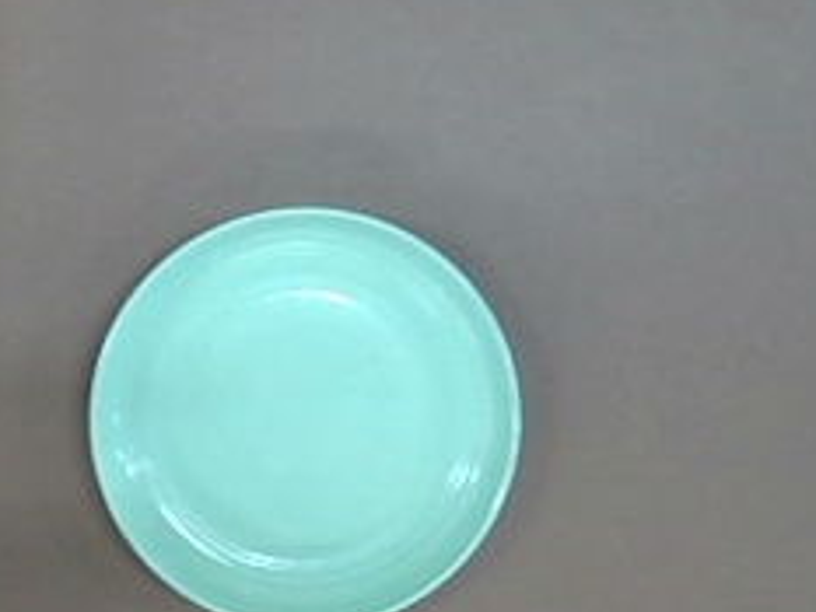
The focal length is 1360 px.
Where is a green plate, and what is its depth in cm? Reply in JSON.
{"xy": [309, 424], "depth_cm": 64.7}
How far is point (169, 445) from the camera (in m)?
0.65
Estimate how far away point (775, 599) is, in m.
0.65
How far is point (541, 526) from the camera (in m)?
0.65
